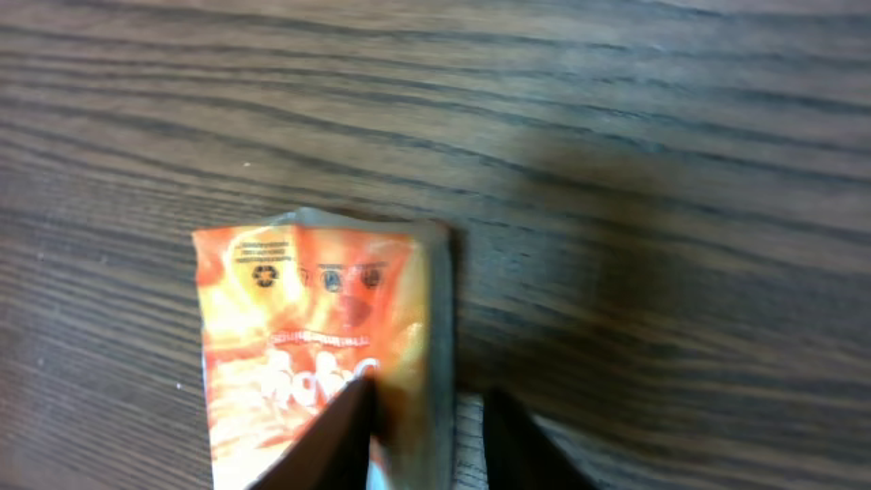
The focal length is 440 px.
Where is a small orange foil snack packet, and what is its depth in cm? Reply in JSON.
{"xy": [324, 285], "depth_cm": 9.8}
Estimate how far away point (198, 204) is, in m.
0.122
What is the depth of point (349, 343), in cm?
9.7
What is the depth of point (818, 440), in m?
0.085
